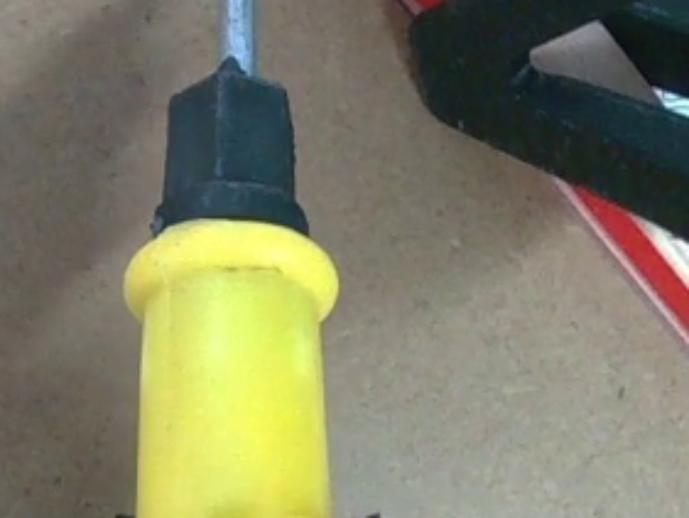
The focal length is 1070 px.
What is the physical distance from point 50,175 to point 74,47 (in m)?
0.016

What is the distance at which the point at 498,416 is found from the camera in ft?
0.465

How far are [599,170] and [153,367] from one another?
0.060 m

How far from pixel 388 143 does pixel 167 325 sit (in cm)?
5.6

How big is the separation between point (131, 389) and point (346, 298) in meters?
0.029

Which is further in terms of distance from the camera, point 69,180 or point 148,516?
point 69,180

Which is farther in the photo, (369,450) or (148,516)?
(369,450)

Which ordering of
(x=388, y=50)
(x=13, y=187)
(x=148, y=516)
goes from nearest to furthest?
(x=148, y=516) → (x=13, y=187) → (x=388, y=50)

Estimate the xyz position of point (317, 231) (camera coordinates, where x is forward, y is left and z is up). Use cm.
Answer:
(13.2, 0.4, 0.3)

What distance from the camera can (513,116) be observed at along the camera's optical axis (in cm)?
12.9

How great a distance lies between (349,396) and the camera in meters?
0.133

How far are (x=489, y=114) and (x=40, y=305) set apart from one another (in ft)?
0.192

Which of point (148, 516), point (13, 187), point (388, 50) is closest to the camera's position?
point (148, 516)

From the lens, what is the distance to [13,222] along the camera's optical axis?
117 millimetres

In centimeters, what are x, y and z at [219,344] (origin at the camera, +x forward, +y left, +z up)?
(8.6, 1.0, -0.7)

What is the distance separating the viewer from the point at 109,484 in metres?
0.121

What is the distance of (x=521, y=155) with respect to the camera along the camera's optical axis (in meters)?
0.132

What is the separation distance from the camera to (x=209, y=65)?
128mm

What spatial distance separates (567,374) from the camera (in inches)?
5.76

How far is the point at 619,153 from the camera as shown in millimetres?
121

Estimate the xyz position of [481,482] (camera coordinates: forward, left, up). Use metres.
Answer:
(0.140, -0.017, -0.028)

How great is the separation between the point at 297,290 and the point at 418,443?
0.051m
